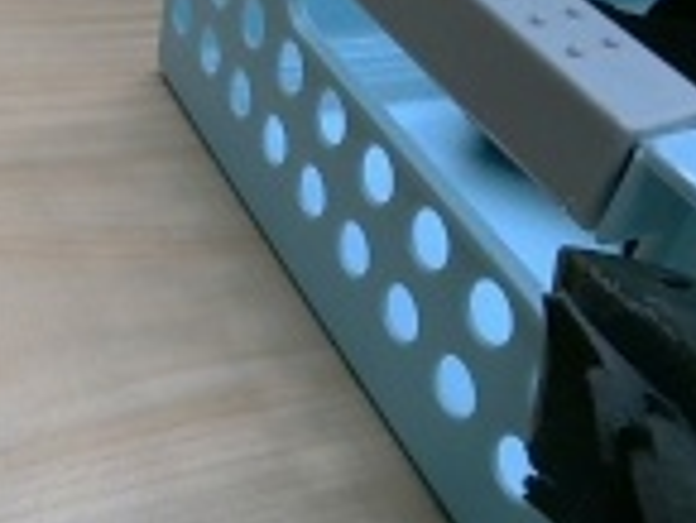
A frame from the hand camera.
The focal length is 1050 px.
Query: Depth reading at the surface at x=468, y=362? Tell me briefly.
Result: Roughly 158 mm.
Query: Depth reading at the surface at x=362, y=64? Tell me briefly.
Result: Roughly 255 mm.
Query: Depth reading at the surface at x=60, y=199? Tell me briefly.
Result: Roughly 203 mm.
Query: Depth reading at the surface at x=621, y=511? Tell me briefly.
Result: Roughly 91 mm.
Query: Depth reading at the surface at x=674, y=199? Tell me briefly.
Result: Roughly 108 mm.
